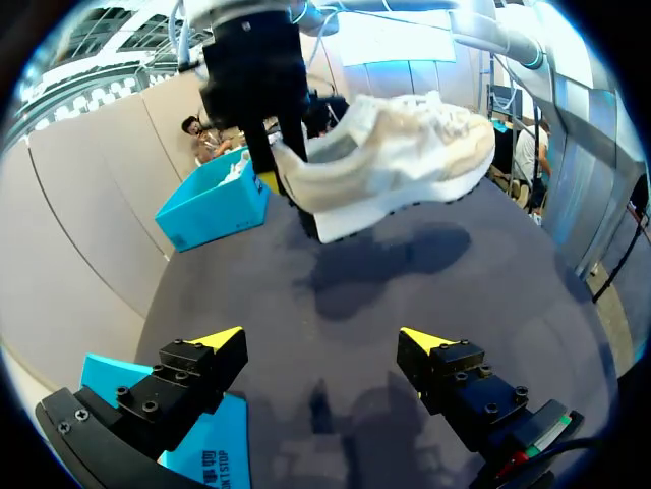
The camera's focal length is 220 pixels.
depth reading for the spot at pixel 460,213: 39.2 cm
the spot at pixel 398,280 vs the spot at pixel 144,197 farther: the spot at pixel 144,197
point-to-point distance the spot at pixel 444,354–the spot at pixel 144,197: 235.9 cm
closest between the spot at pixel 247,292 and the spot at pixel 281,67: the spot at pixel 281,67
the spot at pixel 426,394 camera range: 6.6 cm
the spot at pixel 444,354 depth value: 6.5 cm
